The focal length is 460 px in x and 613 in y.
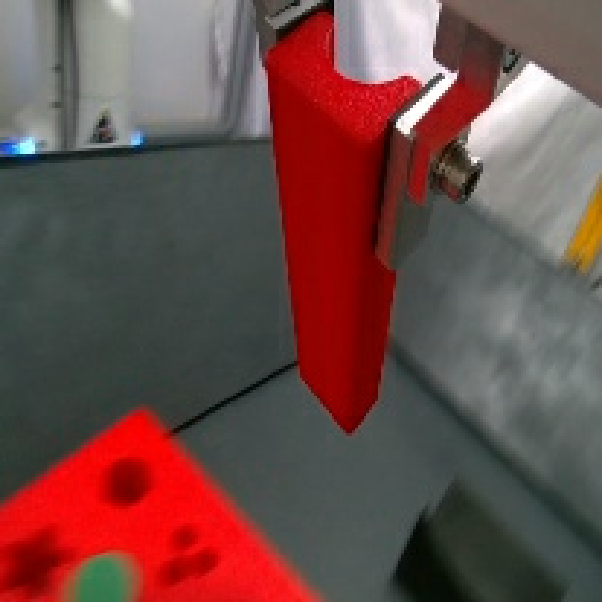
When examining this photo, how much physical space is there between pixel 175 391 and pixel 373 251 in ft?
1.165

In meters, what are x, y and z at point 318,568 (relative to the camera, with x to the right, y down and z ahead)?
(0.016, 0.175, 0.401)

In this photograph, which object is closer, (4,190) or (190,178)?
(4,190)

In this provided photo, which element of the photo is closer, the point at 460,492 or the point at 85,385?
the point at 85,385

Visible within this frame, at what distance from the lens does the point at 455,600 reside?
36.7cm

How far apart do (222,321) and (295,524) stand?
17.5 cm

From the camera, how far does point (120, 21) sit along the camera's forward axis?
545 millimetres

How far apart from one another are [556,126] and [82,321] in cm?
63.8

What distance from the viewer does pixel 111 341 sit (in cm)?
41.5

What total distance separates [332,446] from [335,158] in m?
0.408

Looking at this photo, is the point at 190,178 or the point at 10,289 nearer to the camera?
the point at 10,289

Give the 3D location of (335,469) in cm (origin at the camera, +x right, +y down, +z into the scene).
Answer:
(3.7, 13.2, 47.8)

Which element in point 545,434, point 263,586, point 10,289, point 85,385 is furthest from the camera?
point 545,434

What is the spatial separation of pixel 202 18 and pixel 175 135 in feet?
0.696

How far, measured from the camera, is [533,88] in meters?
0.640

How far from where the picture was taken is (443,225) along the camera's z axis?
664 mm

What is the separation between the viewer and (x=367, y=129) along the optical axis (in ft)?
0.356

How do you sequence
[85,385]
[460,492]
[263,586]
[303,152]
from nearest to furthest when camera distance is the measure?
[303,152] < [263,586] < [85,385] < [460,492]

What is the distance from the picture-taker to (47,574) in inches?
11.62

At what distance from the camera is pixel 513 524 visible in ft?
1.612

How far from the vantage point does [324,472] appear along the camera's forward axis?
473mm

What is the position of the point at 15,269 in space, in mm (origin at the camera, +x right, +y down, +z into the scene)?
(-227, -19, 369)

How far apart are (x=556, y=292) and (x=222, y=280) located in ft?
1.423
